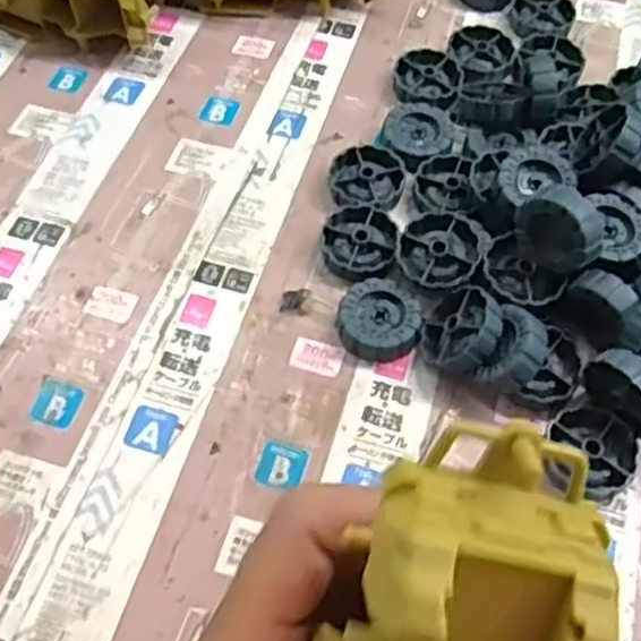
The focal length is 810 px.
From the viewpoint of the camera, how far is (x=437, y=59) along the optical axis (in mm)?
466

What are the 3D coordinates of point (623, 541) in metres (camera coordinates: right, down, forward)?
(0.125, 0.091, 0.334)

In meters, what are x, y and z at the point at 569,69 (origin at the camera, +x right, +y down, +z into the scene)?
(0.145, -0.146, 0.468)

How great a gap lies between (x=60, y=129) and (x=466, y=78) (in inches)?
9.05

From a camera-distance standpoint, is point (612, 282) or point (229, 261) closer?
point (612, 282)

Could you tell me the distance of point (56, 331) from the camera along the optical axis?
0.384 meters

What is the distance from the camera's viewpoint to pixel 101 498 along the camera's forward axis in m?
0.342

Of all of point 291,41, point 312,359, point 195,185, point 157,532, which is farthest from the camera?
point 291,41

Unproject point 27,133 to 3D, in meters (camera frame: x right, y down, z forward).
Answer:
(-0.163, -0.104, 0.455)

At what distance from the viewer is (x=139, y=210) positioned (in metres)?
0.421

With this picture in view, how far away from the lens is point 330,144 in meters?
0.444

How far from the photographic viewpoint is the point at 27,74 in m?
0.481

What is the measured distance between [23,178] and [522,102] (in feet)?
0.886

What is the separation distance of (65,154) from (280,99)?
0.403ft

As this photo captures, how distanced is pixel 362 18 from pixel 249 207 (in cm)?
16.0

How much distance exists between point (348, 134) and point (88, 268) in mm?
158

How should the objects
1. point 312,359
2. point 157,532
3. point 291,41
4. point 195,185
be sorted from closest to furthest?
point 157,532
point 312,359
point 195,185
point 291,41

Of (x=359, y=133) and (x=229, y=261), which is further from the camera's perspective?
(x=359, y=133)

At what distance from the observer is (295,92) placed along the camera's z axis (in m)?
0.465

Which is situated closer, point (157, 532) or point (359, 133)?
point (157, 532)

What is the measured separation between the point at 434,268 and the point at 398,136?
0.300ft

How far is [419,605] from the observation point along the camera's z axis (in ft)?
0.526

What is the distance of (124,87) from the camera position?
0.472 m
